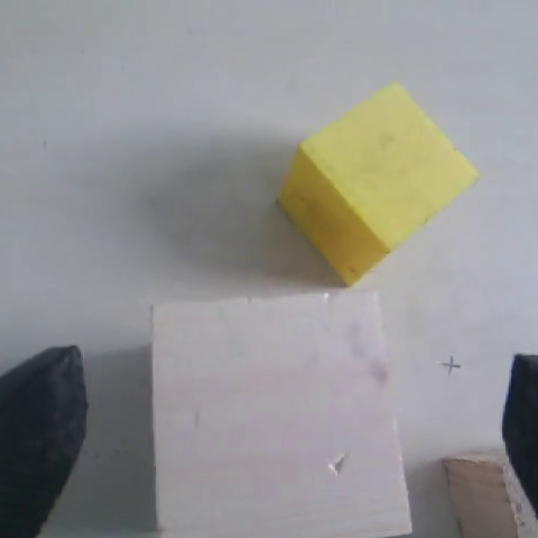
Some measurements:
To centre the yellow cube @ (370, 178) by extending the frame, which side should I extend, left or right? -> right
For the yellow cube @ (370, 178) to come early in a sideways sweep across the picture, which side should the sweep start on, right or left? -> right
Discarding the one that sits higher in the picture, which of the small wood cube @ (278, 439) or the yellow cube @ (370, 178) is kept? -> the small wood cube
